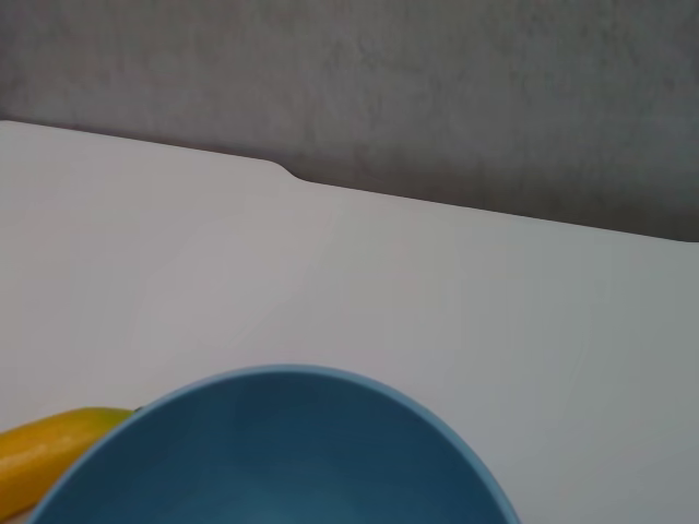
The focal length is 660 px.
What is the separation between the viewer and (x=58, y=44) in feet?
2.211

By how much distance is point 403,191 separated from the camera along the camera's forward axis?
0.590m

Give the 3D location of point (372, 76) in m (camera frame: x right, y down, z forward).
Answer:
(0.013, -0.151, 0.537)

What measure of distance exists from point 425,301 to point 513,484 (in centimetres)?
14.8

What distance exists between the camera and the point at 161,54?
623 mm

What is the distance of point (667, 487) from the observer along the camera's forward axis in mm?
311

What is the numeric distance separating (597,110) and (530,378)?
0.690 feet

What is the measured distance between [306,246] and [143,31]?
0.910ft

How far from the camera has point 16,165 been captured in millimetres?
681

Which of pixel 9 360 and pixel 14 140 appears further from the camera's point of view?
pixel 14 140

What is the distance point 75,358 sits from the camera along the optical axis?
0.424m

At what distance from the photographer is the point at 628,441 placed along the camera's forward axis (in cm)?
33.4

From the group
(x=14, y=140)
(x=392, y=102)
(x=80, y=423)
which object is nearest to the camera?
(x=80, y=423)

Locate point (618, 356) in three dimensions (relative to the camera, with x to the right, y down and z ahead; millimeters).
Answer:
(150, 53, 383)

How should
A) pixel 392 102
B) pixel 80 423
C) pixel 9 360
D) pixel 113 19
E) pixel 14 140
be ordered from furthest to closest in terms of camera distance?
pixel 14 140
pixel 113 19
pixel 392 102
pixel 9 360
pixel 80 423

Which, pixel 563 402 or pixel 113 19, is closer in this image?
pixel 563 402

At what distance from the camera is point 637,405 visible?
0.353 metres

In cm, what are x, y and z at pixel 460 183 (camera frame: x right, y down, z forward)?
(8.7, -6.7, 55.8)

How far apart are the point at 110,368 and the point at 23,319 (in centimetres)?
9.7

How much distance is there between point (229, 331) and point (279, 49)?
26.0 centimetres

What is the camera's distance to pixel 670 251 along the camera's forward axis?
1.512 feet

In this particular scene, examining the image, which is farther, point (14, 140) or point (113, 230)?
point (14, 140)

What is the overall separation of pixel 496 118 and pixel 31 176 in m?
0.452
